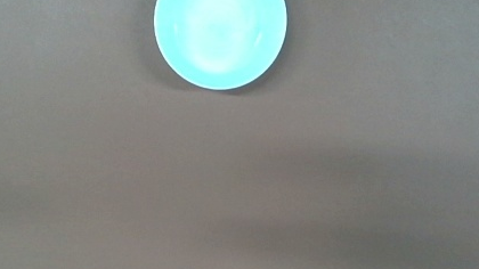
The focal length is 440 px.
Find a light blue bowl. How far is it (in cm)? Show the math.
Pixel: (221, 6)
Edge pixels: (154, 20), (286, 20)
Apparent size = 286 - 154 = 132 px
Real size ≈ 12.2 cm
Distance from the camera = focal length · real size / apparent size = 440 · 12.2 / 132 = 40.7 cm
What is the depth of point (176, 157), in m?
0.471
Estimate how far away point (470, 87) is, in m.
0.447
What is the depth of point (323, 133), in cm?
46.1
